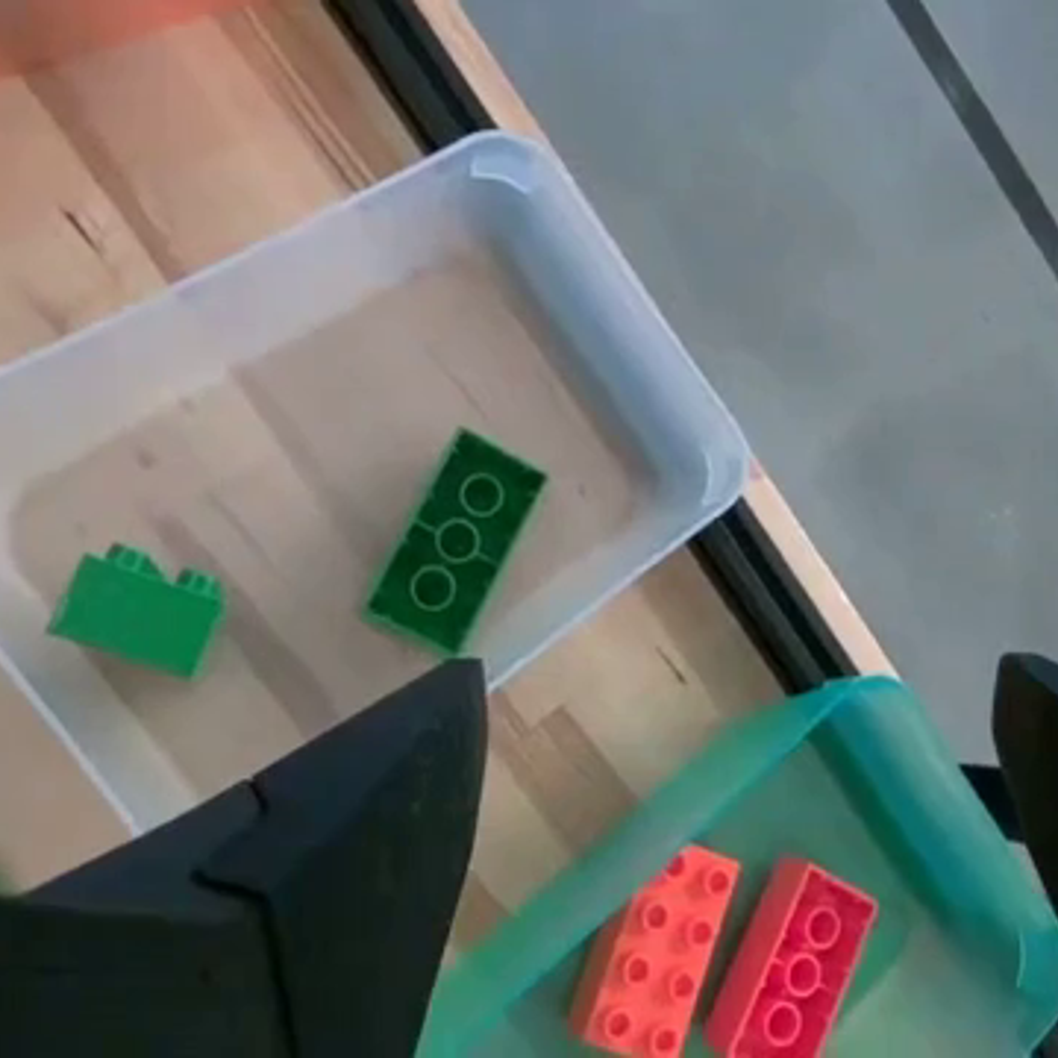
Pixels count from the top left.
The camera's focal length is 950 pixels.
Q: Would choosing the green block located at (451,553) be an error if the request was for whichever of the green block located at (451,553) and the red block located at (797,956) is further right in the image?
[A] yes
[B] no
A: [A]
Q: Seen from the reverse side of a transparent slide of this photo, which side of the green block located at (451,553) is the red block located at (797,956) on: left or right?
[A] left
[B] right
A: [A]
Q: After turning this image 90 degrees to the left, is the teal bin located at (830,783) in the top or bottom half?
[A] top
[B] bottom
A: [A]
